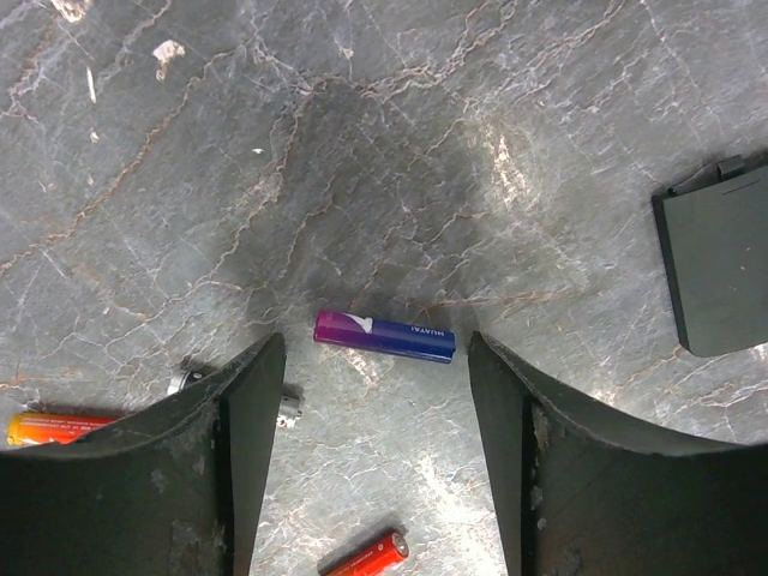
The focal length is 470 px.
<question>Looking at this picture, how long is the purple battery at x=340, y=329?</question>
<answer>4.3 cm.</answer>
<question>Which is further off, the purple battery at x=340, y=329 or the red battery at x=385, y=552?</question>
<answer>The red battery.</answer>
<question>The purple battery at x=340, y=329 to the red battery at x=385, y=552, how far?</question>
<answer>9.6 cm.</answer>
